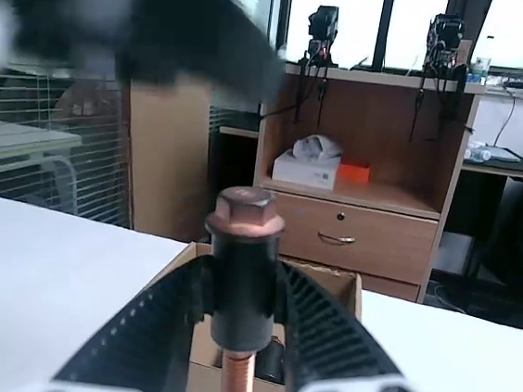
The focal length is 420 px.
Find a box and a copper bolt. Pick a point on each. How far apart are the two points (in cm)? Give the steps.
Box: pixel (315, 174), depth ≈ 101.6 cm
Copper bolt: pixel (236, 364), depth ≈ 12.9 cm
Gap across the image ≈ 20.9 cm
Depth gap = 101.6 - 12.9 = 88.7 cm
Distance = √(gap across the image² + depth gap²) = √(20.9² + 88.7²) = 91.1 cm
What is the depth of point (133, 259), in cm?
42.1
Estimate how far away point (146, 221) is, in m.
0.99
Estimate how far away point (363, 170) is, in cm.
108.6
